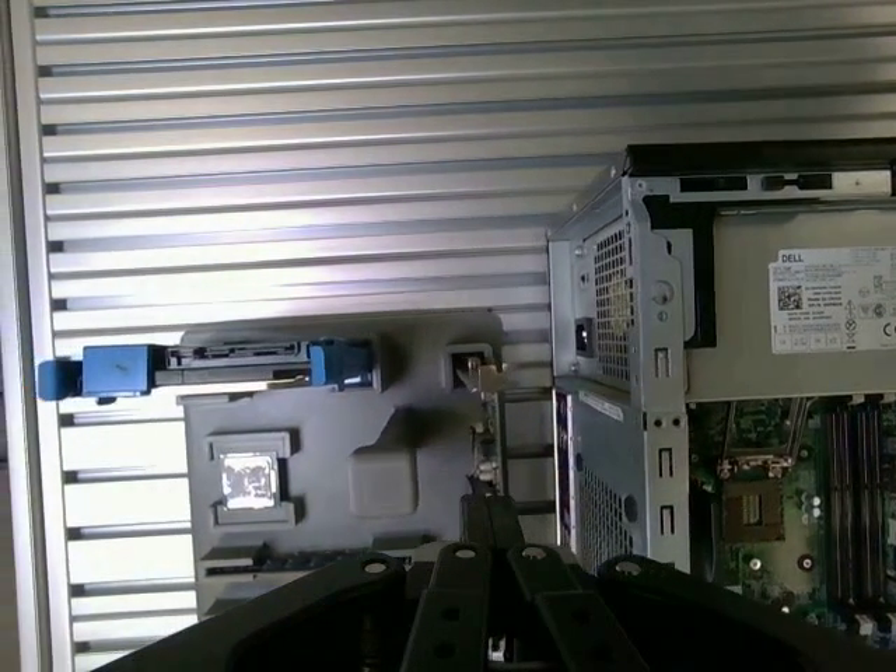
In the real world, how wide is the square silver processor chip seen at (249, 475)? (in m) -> 0.037 m
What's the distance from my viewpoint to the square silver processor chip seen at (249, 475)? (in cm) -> 36.2 cm
